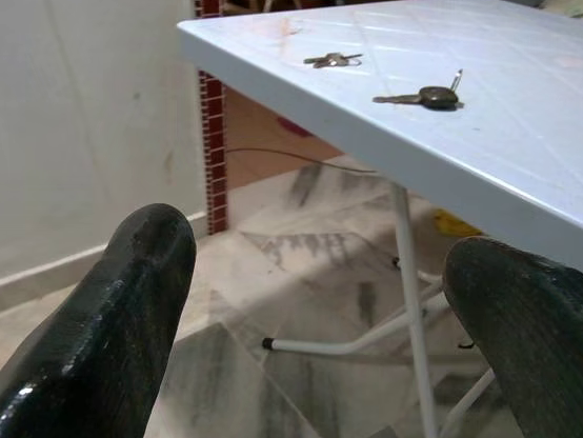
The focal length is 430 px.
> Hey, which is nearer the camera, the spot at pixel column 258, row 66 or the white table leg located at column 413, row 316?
spot at pixel column 258, row 66
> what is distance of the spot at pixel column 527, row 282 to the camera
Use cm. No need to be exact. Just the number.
7
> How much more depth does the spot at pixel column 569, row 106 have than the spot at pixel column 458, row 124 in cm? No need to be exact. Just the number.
6
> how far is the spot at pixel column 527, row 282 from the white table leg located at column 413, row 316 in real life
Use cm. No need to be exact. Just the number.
65
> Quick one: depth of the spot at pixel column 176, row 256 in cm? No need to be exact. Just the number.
9
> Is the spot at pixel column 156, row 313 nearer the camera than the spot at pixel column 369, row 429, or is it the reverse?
spot at pixel column 156, row 313
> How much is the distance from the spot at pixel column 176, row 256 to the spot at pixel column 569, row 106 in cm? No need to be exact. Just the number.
47
